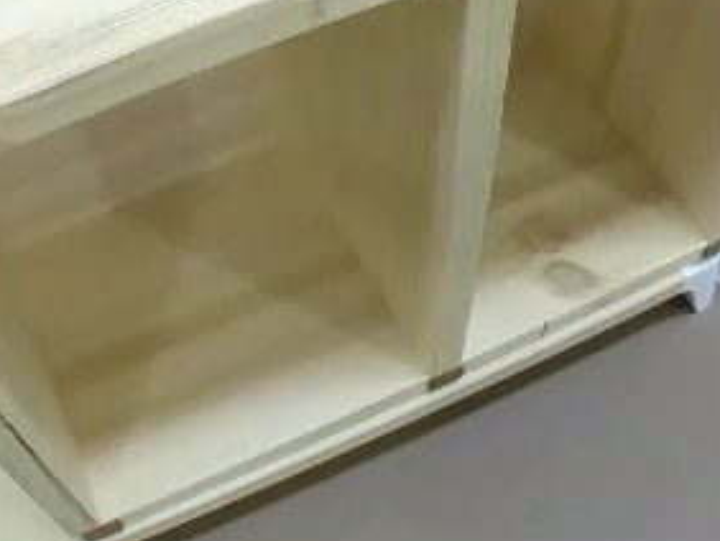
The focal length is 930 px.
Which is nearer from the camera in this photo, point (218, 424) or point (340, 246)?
point (218, 424)

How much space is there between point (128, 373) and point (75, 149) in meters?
0.124

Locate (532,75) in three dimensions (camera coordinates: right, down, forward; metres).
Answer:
(0.111, -0.124, 0.577)

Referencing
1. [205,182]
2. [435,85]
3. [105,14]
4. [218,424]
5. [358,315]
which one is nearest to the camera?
[105,14]

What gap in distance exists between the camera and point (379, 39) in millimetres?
349

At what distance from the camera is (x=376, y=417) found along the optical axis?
0.474 metres

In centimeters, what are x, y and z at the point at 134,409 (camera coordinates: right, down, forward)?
(-11.5, 7.1, 46.0)

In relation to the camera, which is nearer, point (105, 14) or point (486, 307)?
point (105, 14)

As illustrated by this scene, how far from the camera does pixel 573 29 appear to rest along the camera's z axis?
56.1 centimetres

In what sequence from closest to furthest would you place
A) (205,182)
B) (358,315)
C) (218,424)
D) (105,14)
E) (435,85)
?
1. (105,14)
2. (435,85)
3. (218,424)
4. (358,315)
5. (205,182)

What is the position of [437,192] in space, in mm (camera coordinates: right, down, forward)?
(30, -30, 355)

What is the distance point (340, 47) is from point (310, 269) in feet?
0.486

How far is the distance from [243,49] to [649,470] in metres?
0.379

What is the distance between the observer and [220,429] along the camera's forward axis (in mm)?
456

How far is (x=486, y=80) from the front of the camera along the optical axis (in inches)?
11.85

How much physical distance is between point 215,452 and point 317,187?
0.169m

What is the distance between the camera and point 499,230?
0.515 meters

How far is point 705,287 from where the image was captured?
54.8 cm

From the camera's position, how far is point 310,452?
1.523ft

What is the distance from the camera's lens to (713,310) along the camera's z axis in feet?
1.854

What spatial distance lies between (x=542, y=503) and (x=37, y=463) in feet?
0.928

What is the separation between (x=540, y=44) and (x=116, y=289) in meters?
0.314
